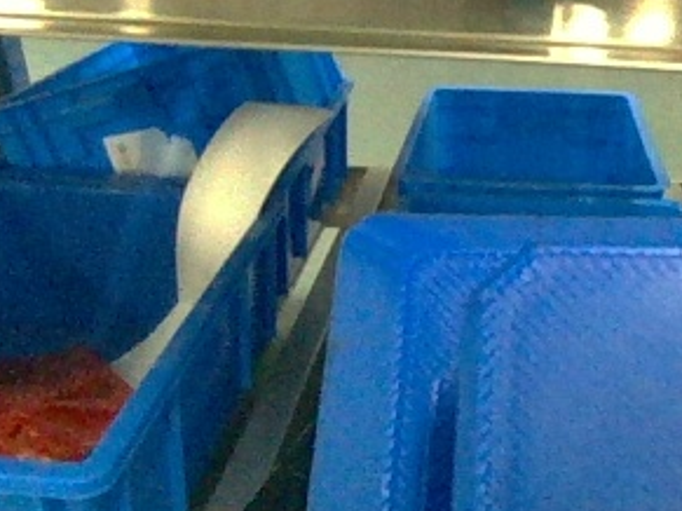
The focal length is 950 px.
For this image, determine the depth of the point at <116, 66>.
[a] 110 cm
[b] 164 cm
Answer: a
What's the distance from my viewpoint to the point at <359, 423>?
[a] 10 cm
[b] 7 cm
Answer: b
What is the depth value of the point at <439, 416>?
[a] 6 cm
[b] 10 cm
Answer: a
Is it the case that the point at <472, 315> is closer to the camera than the point at <228, 373>?
[a] Yes
[b] No
Answer: a
Can you estimate how far the point at <556, 366> is from the point at <116, 66>?
[a] 207 cm
[b] 30 cm
[c] 109 cm
[d] 57 cm
Answer: c
If I'm looking through this camera, how far away is the point at <556, 366>?
[a] 3 cm
[b] 6 cm
[c] 30 cm
[d] 14 cm
Answer: b
